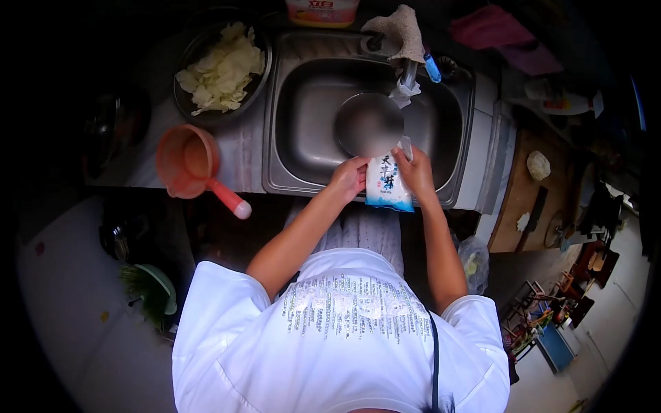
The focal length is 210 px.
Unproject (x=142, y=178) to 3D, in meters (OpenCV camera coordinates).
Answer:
(-0.627, -0.094, 0.481)

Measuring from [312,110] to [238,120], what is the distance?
0.209 metres

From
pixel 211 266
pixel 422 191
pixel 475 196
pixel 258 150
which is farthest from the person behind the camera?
pixel 475 196

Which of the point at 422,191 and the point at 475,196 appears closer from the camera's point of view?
the point at 422,191

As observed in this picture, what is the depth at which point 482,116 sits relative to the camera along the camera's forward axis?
0.452m

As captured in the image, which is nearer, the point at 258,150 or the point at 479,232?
the point at 258,150

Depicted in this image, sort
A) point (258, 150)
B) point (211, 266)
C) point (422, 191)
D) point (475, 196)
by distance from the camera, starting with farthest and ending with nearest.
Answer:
point (475, 196) > point (258, 150) > point (422, 191) > point (211, 266)

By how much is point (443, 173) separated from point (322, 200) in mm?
375

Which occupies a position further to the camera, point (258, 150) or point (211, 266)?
point (258, 150)

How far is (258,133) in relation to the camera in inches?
18.17

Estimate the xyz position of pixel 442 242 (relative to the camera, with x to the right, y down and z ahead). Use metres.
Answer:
(0.207, 0.066, 0.360)

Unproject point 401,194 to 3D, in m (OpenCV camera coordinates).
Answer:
(0.133, -0.024, 0.403)

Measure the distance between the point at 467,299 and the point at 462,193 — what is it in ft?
1.106

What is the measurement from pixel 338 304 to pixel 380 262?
21.1 centimetres

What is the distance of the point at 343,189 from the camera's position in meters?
0.395

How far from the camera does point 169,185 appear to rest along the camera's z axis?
0.411 meters

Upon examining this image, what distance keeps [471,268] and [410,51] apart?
2.382ft

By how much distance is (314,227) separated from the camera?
0.378 metres

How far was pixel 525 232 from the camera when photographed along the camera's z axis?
553 mm

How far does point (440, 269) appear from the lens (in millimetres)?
361

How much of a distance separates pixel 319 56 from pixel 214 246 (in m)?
1.395

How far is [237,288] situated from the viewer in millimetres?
255

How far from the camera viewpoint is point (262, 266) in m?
0.336
